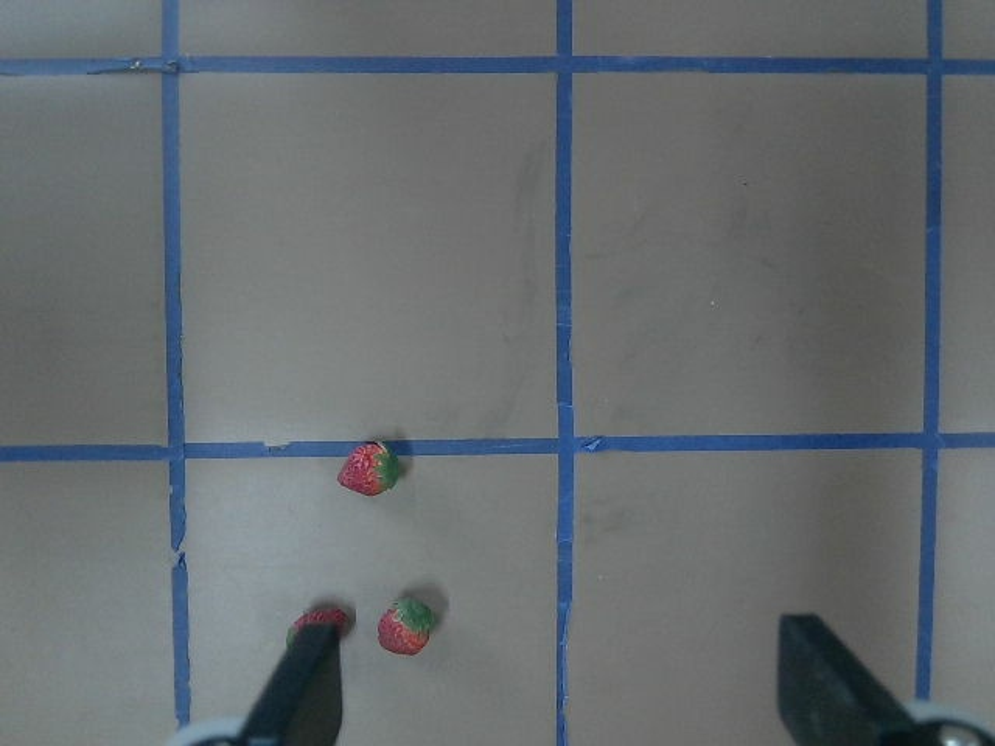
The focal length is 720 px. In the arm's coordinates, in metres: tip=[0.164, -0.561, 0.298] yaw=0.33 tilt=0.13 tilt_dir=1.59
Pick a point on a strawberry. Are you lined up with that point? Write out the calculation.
Strawberry: pixel (370, 470)
Spot straight below the gripper: (506, 475)
Error right in the image: about -0.083 m
Error up in the image: about 0.008 m
Image right, in the arm's axes = (cos(yaw), sin(yaw)) = (cos(0.33), sin(0.33)) = (0.946, 0.324)
Image up, in the arm's axes = (-sin(yaw), cos(yaw)) = (-0.324, 0.946)
Move = error right * image right + error up * image up = -0.083 * (0.946, 0.324) + 0.008 * (-0.324, 0.946) = (-0.081, -0.019) m
Goal = tip + move = (0.164, -0.561) + (-0.081, -0.019) = (0.083, -0.580) m
Length of the move = sqrt((-0.081)^2 + (-0.019)^2) = 0.083 m
Lined up (within 0.02 m)? 0.083 >= 0.02, so no
